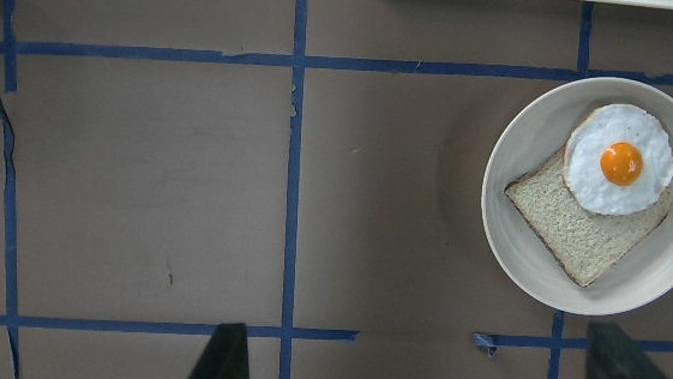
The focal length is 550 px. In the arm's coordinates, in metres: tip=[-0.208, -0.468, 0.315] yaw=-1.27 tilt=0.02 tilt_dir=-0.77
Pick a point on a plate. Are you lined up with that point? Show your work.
Plate: pixel (666, 256)
Where the gripper would land: (377, 167)
Offset right in the image ≈ 0.249 m
Offset up in the image ≈ -0.077 m
Image right, in the arm's axes = (cos(yaw), sin(yaw)) = (cos(-1.27), sin(-1.27)) = (0.296, -0.955)
Image up, in the arm's axes = (-sin(yaw), cos(yaw)) = (0.955, 0.296)
Move = offset right × image right + offset up × image up = 0.249 × (0.296, -0.955) + (-0.077) × (0.955, 0.296) = (0.000, -0.261) m
Goal = tip + move = (-0.208, -0.468) + (0.000, -0.261) = (-0.208, -0.729) m
Length of the move = √(0.000² + (-0.261)²) = 0.261 m
Lined up (within 0.02 m)? 0.261 ≥ 0.02, so no
